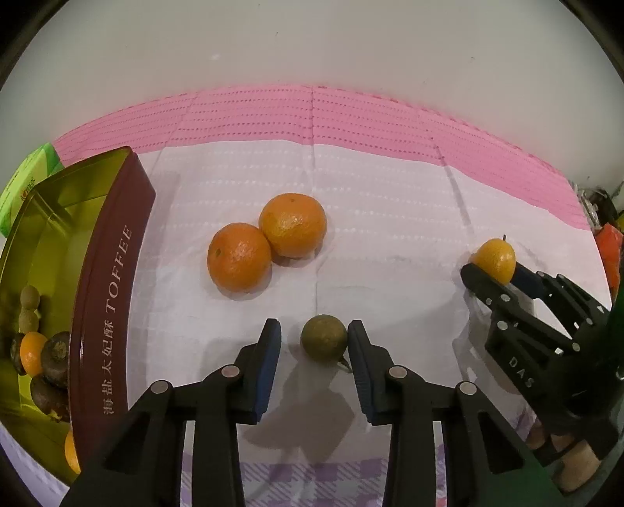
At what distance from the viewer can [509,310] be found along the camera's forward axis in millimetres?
112

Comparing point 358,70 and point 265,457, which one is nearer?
point 265,457

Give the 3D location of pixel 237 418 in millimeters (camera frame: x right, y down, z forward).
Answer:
(-25, 51, 64)

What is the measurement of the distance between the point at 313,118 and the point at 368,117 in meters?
0.072

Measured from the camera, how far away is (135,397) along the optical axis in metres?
0.105

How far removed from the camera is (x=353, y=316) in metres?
0.145

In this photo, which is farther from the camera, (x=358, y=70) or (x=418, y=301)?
(x=358, y=70)

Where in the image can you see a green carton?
[27,183]

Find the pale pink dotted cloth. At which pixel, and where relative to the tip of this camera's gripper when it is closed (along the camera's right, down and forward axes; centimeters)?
[390,218], offset (6.2, -7.0, 5.2)

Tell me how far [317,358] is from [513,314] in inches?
4.91

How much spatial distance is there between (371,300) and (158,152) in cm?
25.3

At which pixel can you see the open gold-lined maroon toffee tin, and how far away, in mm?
(113,281), 111 mm

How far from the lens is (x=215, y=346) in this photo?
128mm

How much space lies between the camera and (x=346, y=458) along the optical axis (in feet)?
0.343

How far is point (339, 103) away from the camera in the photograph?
0.260m

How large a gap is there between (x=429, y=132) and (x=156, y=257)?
332mm

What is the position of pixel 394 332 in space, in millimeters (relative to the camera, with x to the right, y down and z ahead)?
(52, 44, 143)

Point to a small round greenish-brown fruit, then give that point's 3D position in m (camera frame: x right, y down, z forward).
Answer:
(324, 338), at (0.006, 0.038, 0.117)

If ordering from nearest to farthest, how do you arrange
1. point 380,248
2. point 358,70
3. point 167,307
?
point 167,307, point 380,248, point 358,70

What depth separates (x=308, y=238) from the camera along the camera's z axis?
5.37 inches

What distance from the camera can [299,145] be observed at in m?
0.211
